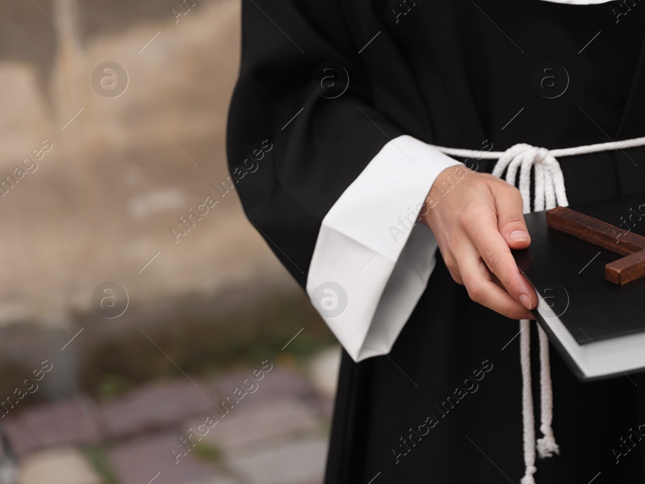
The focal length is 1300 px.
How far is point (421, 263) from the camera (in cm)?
127.6
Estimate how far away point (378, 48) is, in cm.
125.1
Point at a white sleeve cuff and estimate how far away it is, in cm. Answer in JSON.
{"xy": [376, 248], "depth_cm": 122.1}
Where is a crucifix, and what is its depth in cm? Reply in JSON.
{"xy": [638, 249], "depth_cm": 107.2}
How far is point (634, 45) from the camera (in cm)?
123.1
